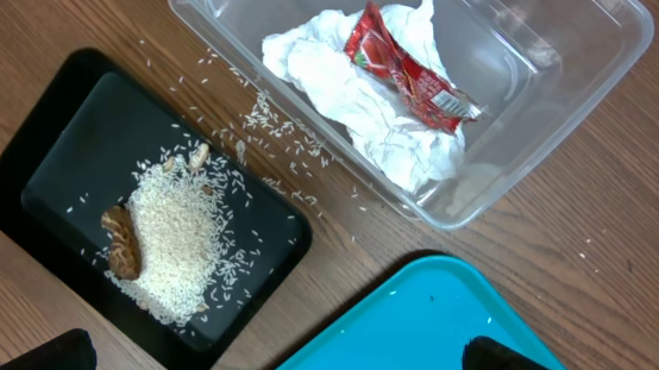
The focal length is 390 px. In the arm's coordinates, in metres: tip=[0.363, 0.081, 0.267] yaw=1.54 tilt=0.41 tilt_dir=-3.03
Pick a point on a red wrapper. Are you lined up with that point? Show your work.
Red wrapper: pixel (441, 106)
Where the gripper would land: (299, 239)
Error right in the picture ≈ 0.112 m
Error up in the picture ≈ 0.111 m
Picture right, in the arm's axes = (cos(yaw), sin(yaw)) = (cos(1.54), sin(1.54)) = (0.031, 1.000)
Picture up, in the arm's axes = (-sin(yaw), cos(yaw)) = (-1.000, 0.031)
Move = error right × picture right + error up × picture up = 0.112 × (0.031, 1.000) + 0.111 × (-1.000, 0.031) = (-0.108, 0.115) m
Goal = tip + move = (0.363, 0.081) + (-0.108, 0.115) = (0.255, 0.196) m
Length of the move = √((-0.108)² + 0.115²) = 0.158 m
Lined up (within 0.02 m)? 0.158 ≥ 0.02, so no
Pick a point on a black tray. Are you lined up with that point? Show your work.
Black tray: pixel (95, 129)
Where the gripper would land: (299, 239)
Error right in the picture ≈ -0.200 m
Error up in the picture ≈ 0.105 m
Picture right, in the arm's axes = (cos(yaw), sin(yaw)) = (cos(1.54), sin(1.54)) = (0.031, 1.000)
Picture up, in the arm's axes = (-sin(yaw), cos(yaw)) = (-1.000, 0.031)
Move = error right × picture right + error up × picture up = -0.200 × (0.031, 1.000) + 0.105 × (-1.000, 0.031) = (-0.111, -0.197) m
Goal = tip + move = (0.363, 0.081) + (-0.111, -0.197) = (0.252, -0.116) m
Length of the move = √((-0.111)² + (-0.197)²) = 0.226 m
Lined up (within 0.02 m)? 0.226 ≥ 0.02, so no
